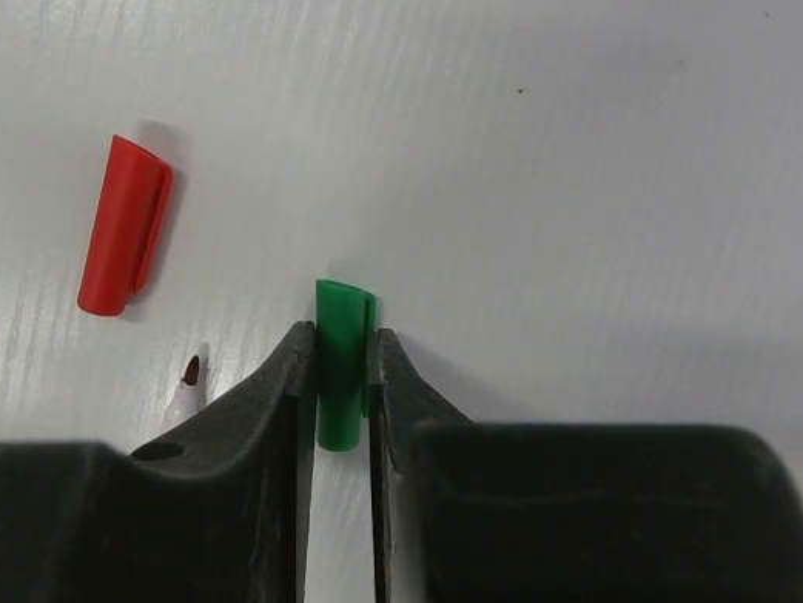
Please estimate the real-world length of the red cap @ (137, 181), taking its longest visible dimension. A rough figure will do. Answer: Approximately 0.04m.
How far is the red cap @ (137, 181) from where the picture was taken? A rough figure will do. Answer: Approximately 0.14m.
